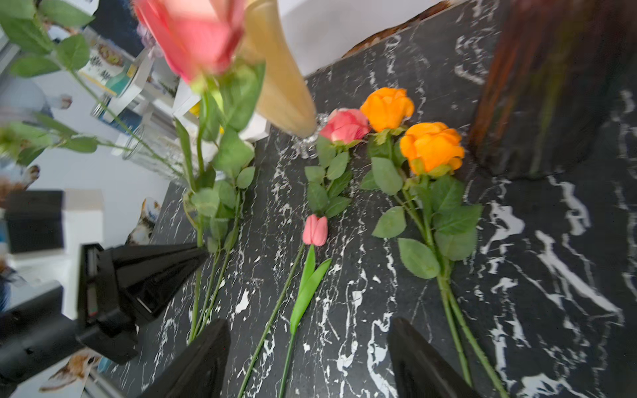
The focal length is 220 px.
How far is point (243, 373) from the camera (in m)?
0.356
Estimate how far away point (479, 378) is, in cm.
6.0
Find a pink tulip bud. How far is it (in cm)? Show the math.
Position in the image: (316, 230)
Edges: (313, 244), (318, 217)
Size in the image = sqrt((318 - 313)^2 + (244 - 217)^2) = 27 px
True size ≈ 3.9 cm
Depth = focal length * true size / size in the image = 220 * 3.9 / 27 = 31.8 cm
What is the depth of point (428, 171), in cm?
27.1
